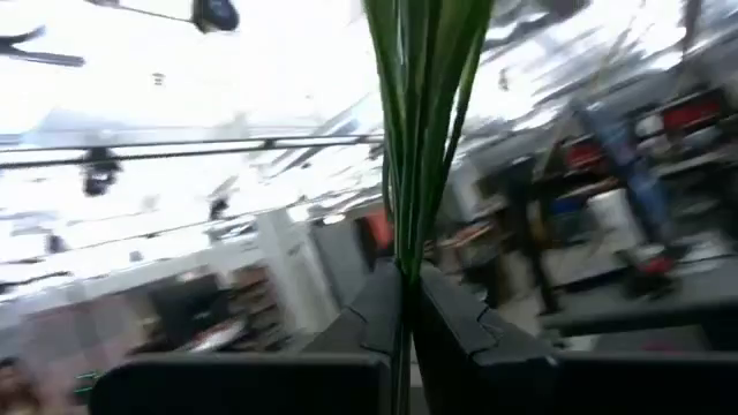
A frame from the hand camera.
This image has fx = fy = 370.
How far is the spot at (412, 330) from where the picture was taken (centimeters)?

9.5 centimeters

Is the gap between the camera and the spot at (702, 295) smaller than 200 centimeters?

yes

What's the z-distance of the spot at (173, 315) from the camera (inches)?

108.1 inches

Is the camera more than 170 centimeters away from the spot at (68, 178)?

yes

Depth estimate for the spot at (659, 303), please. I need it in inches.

33.4 inches

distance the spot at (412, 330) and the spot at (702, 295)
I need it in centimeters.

102.0 centimeters

